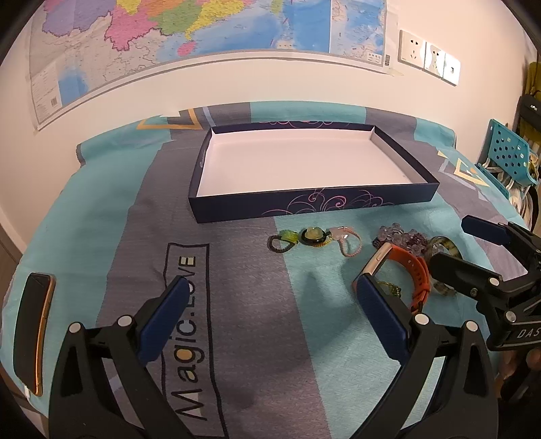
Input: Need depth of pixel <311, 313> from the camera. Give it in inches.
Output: Its depth is about 5.4 inches.
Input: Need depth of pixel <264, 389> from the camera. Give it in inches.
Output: Its depth is about 3.8 inches.
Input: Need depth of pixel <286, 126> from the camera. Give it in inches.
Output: Its depth is about 12.7 inches.
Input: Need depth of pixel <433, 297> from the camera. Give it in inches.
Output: Its depth is about 5.3 inches.
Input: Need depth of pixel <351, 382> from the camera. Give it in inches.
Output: Its depth is about 3.8 inches.
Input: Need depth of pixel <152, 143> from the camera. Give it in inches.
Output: Its depth is about 14.2 inches.
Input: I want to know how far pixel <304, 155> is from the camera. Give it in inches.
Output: It's 11.4 inches away.
